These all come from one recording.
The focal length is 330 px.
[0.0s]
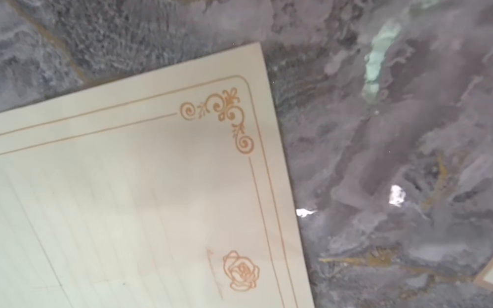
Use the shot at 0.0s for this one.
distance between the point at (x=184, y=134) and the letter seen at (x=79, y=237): 63 mm
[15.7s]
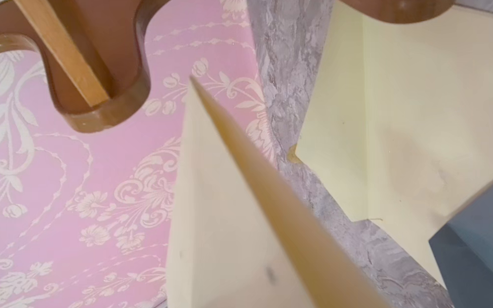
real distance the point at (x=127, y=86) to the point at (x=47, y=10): 39 mm
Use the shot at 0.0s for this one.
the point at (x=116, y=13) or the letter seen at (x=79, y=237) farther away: the letter seen at (x=79, y=237)
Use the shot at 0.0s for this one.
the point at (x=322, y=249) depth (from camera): 121 mm
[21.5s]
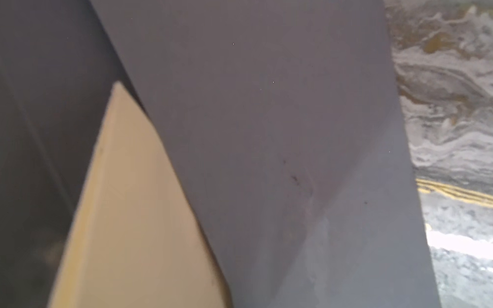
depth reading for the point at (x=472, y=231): 125 mm
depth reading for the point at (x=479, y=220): 122 mm
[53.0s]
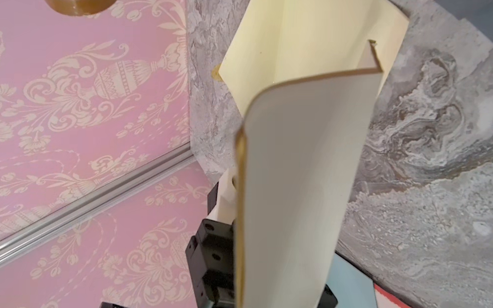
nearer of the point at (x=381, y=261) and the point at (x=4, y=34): the point at (x=381, y=261)
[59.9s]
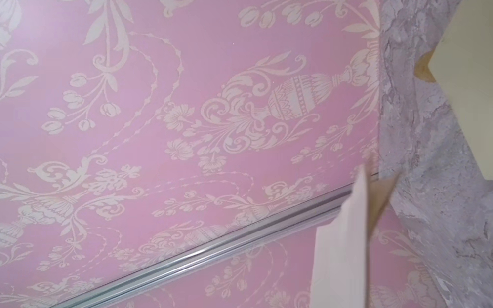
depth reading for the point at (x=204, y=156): 540 mm
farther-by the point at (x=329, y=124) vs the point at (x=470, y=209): 212 mm
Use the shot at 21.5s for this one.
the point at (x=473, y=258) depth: 127 mm
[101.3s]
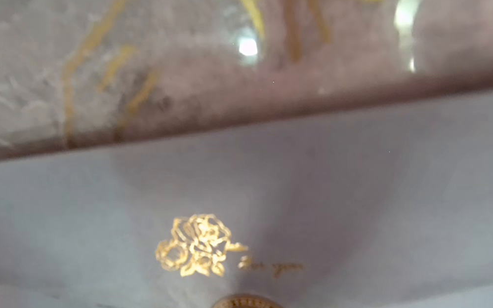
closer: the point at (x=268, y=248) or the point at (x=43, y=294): the point at (x=268, y=248)
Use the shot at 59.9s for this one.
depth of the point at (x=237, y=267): 753 mm
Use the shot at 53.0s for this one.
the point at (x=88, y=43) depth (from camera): 463 mm
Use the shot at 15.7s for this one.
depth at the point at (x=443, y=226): 238 mm
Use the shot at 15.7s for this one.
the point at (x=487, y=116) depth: 171 mm
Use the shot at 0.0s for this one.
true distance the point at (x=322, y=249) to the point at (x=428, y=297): 43 mm
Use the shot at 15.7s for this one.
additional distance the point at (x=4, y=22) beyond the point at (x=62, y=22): 86 mm
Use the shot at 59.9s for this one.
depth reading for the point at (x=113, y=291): 797 mm
